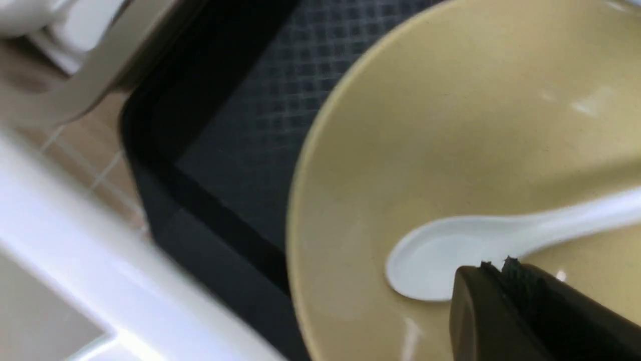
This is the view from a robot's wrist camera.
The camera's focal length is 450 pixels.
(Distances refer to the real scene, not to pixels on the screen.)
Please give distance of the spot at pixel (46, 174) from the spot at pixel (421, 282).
0.19 m.
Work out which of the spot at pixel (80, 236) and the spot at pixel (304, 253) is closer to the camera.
The spot at pixel (80, 236).
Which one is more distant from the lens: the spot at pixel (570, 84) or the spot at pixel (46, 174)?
The spot at pixel (570, 84).
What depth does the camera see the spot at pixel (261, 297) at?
0.24 m.
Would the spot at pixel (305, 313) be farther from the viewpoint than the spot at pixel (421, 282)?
Nope.
